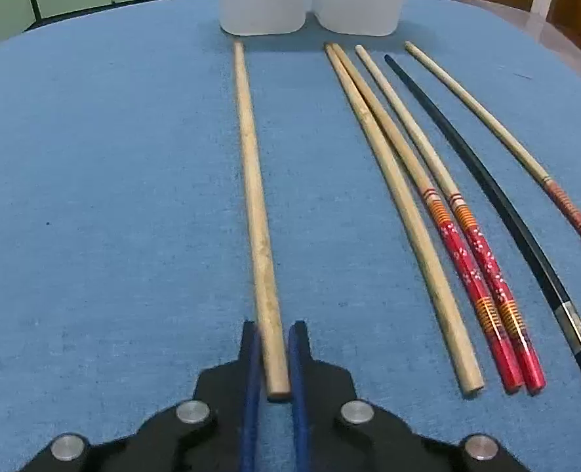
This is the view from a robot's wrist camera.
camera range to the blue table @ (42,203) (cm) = 15.8
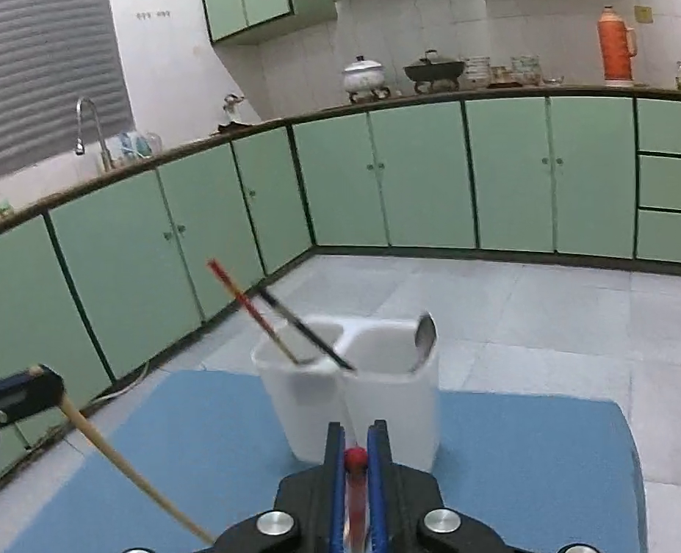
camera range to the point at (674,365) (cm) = 107.0
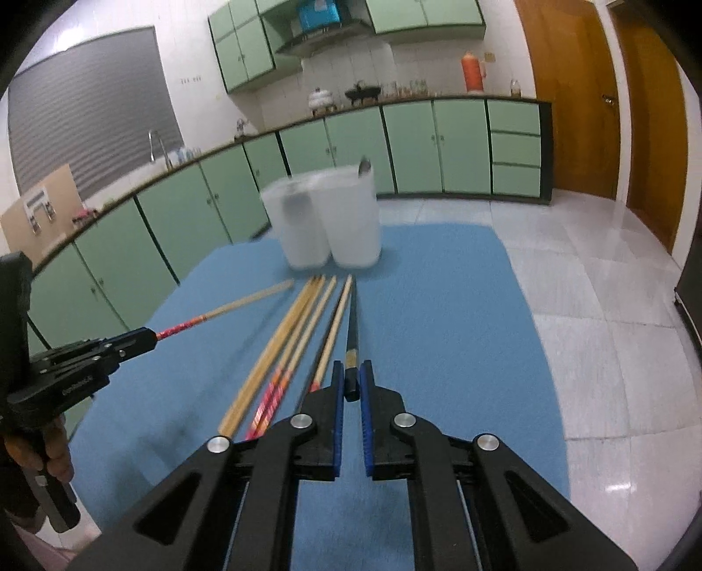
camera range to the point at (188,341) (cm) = 31.7
